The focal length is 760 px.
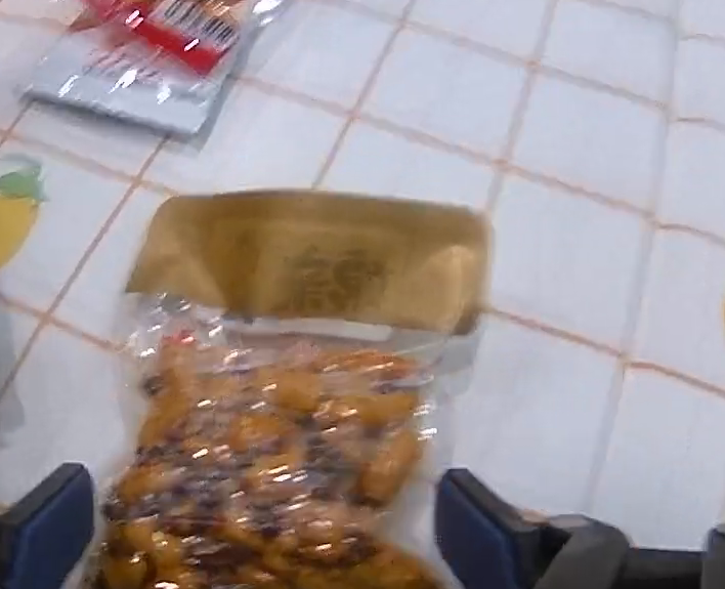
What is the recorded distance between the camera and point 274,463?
0.388 ft

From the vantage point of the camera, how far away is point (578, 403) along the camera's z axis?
180 millimetres

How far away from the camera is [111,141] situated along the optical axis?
207 millimetres

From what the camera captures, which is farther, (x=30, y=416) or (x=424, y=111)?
(x=424, y=111)

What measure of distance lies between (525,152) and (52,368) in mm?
141

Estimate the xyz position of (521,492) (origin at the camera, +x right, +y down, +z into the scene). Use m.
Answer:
(0.036, 0.044, 0.168)

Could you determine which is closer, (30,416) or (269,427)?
(269,427)

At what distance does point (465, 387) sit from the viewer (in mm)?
179

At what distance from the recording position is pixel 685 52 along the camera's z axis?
0.25 metres

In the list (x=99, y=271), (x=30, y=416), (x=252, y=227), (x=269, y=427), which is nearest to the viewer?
(x=269, y=427)

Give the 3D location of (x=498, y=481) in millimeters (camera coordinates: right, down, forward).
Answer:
(31, 42, 169)

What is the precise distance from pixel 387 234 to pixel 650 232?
0.10m

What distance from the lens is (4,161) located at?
0.20 meters

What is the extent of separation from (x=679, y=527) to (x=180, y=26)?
19.0 centimetres

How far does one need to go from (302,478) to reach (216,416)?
0.02m

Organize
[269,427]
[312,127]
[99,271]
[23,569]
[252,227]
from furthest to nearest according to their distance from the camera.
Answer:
[312,127]
[99,271]
[252,227]
[269,427]
[23,569]

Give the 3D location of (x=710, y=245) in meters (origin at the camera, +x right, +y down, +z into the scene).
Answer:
(0.100, -0.014, 0.206)

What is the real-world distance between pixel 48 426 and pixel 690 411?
0.15 metres

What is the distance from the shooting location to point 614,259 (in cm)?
20.0

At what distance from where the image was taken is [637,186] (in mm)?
214

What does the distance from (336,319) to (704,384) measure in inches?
4.27

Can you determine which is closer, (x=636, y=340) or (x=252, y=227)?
(x=252, y=227)

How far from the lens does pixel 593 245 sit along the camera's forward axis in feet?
0.66
